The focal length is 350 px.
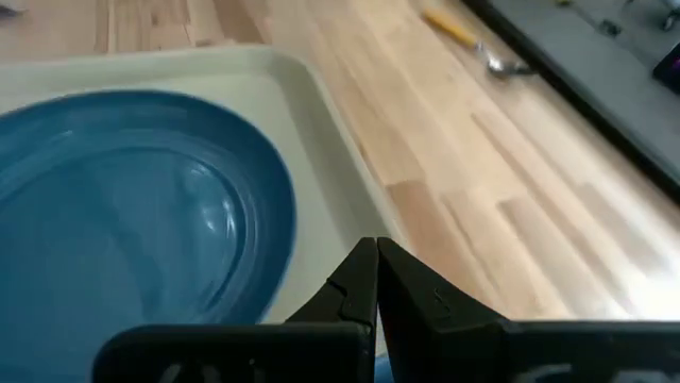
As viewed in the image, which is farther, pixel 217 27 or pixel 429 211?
pixel 217 27

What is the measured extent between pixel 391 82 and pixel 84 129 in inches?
11.61

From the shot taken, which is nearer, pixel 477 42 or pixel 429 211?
pixel 429 211

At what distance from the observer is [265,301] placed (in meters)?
0.215

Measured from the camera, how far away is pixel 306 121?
330 millimetres

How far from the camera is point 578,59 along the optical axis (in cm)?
229.3

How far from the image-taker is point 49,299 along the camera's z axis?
0.655ft

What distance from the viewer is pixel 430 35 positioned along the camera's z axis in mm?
469

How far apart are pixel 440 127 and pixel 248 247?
22.9 centimetres

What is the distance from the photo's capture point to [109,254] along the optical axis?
8.93 inches

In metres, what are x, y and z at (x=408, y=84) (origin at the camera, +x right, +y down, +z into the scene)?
(0.071, -0.123, 0.396)

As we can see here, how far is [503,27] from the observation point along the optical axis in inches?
19.26

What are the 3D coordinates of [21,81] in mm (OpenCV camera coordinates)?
(-283, -96, 299)

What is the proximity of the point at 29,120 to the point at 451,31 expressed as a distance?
18.55 inches

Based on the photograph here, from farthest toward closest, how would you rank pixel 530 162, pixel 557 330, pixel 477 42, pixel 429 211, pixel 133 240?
pixel 477 42 > pixel 530 162 > pixel 429 211 > pixel 133 240 > pixel 557 330

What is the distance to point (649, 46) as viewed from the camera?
254.4cm

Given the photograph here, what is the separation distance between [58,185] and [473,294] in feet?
1.025
